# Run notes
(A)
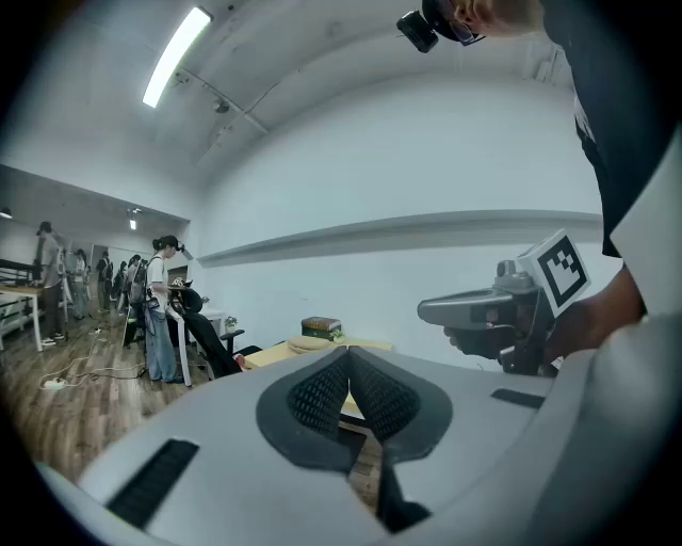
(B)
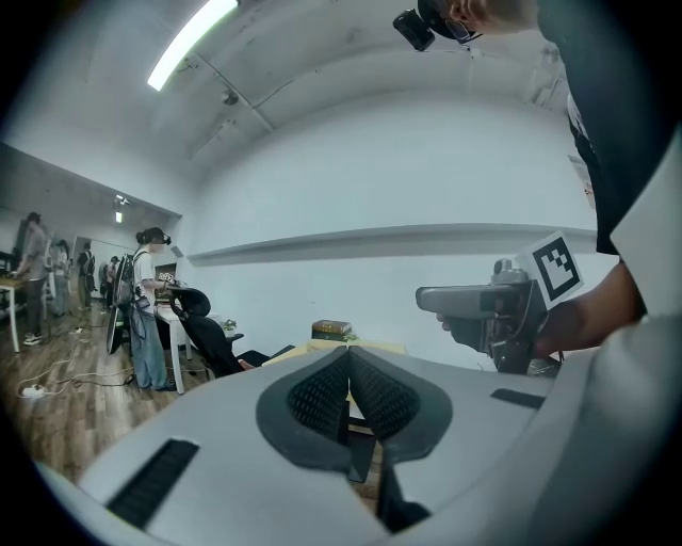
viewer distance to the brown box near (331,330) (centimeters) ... 99.4
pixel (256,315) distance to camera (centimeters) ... 142.8
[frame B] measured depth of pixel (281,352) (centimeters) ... 98.8
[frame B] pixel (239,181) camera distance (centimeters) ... 163.1
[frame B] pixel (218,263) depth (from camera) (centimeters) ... 174.7
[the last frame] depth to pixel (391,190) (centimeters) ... 99.1
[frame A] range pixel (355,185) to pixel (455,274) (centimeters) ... 85.6
